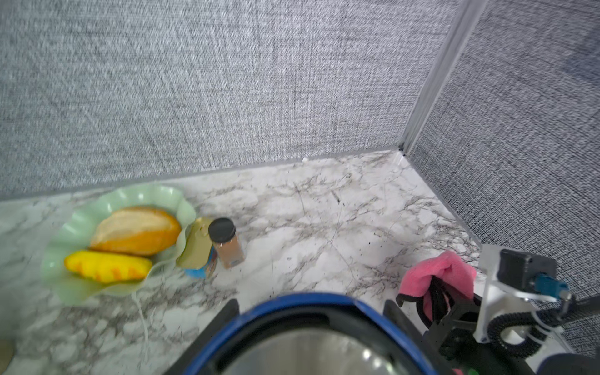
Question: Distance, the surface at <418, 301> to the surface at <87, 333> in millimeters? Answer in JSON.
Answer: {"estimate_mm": 514}

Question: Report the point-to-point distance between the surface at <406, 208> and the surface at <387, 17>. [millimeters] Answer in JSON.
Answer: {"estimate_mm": 419}

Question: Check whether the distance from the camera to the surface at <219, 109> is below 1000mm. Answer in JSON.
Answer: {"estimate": true}

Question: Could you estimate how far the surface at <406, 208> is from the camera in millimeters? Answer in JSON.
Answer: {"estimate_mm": 535}

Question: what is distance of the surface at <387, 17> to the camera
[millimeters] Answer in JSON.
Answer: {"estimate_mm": 472}

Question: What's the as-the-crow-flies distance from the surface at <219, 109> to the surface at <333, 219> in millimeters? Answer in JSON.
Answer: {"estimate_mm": 377}

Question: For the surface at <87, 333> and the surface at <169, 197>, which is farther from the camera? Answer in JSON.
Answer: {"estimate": "surface at <169, 197>"}

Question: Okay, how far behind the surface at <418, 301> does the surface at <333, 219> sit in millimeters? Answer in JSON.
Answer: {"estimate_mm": 190}

